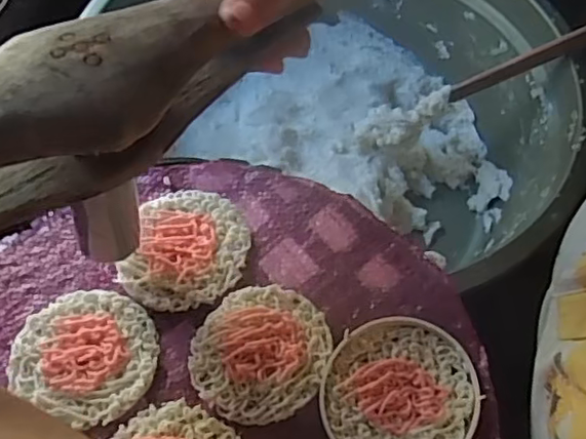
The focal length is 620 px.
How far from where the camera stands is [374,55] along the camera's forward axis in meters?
0.66

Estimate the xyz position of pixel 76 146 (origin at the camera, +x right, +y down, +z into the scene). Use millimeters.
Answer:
(-85, -29, 248)

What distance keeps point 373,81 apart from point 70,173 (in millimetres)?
425

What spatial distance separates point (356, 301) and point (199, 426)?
11.5 cm

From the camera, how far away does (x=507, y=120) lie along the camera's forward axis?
23.18 inches

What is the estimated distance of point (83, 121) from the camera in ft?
0.80

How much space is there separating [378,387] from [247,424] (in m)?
0.07

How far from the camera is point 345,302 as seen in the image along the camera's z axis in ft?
1.24

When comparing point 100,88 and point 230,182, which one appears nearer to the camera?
point 100,88

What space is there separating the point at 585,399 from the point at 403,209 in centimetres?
33.0

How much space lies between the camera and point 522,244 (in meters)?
0.41

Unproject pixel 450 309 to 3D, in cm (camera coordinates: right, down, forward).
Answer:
(9.4, 5.4, 36.7)

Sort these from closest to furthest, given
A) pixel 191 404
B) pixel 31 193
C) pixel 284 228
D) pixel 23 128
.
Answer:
pixel 23 128 → pixel 31 193 → pixel 191 404 → pixel 284 228

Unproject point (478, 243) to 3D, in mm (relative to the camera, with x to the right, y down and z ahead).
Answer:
(179, 23, 592)

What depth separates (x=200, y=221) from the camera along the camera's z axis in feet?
1.30

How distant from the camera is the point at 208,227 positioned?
39.4 centimetres

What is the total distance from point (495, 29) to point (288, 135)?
21.7 cm

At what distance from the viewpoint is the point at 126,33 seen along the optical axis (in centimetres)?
26.7

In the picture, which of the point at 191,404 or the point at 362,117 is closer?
the point at 191,404

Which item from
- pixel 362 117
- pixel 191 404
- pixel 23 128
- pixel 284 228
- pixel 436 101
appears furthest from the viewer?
pixel 362 117

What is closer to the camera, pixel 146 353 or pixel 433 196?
pixel 146 353

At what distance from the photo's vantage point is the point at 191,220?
0.40 metres

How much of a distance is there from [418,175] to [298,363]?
32.5 cm
